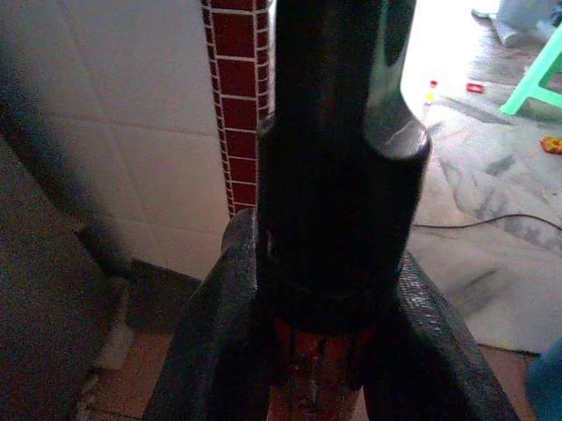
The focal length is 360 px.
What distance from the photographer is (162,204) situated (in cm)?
64.6

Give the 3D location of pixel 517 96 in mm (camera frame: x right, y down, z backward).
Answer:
(925, -451, -1404)

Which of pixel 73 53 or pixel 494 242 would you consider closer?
pixel 73 53

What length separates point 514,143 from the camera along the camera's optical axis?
132.6cm

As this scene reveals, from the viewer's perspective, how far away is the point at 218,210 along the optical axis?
0.617m

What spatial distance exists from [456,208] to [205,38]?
95.8 centimetres

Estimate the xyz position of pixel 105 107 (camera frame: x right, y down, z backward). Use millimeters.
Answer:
(-252, -147, -508)

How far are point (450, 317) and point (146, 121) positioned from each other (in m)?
0.522

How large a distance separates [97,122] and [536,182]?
4.255 ft

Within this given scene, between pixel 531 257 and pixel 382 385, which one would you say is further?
pixel 531 257

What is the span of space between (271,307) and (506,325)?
99.7 cm

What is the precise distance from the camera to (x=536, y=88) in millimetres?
1349

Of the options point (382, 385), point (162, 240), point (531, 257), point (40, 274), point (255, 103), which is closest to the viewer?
point (382, 385)

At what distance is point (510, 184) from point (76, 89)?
4.094ft

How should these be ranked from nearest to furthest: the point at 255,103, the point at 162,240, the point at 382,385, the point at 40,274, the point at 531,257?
the point at 382,385 < the point at 255,103 < the point at 40,274 < the point at 162,240 < the point at 531,257

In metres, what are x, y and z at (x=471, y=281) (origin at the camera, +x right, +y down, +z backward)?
(0.494, 0.186, -0.935)

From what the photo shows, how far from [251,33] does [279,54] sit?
36.8cm

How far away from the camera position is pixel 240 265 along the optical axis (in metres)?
0.069

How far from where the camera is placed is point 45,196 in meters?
0.551

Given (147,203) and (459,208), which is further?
(459,208)

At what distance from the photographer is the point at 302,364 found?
66 mm

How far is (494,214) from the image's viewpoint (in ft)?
3.578

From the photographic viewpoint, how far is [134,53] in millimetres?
433
